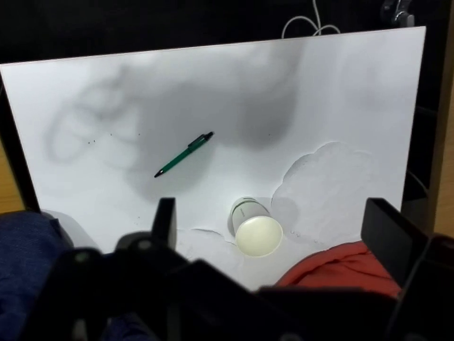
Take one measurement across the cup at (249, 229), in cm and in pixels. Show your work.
Real span ~ 8.0 cm
Endpoints: (236, 241), (269, 213)
Span in pixels = sqrt((269 - 236)**2 + (241 - 213)**2) = 43 px
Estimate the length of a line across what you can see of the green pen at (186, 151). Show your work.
Real span ~ 14.2 cm
Endpoints: (154, 175), (212, 132)
Span in pixels = sqrt((212 - 154)**2 + (175 - 132)**2) = 72 px
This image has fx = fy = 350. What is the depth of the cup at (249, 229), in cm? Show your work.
Distance from the camera = focal length * real span / span in pixels = 350 * 8.0 / 43 = 65.1 cm
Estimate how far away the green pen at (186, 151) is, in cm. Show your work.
Distance from the camera = focal length * real span / span in pixels = 350 * 14.2 / 72 = 69.0 cm
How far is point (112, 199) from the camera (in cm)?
69.3
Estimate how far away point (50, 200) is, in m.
0.681
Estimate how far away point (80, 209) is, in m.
0.694
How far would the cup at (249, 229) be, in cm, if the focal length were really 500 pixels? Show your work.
Distance from the camera = focal length * real span / span in pixels = 500 * 8.0 / 43 = 93.0 cm
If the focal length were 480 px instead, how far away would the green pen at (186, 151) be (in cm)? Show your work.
Distance from the camera = focal length * real span / span in pixels = 480 * 14.2 / 72 = 94.7 cm
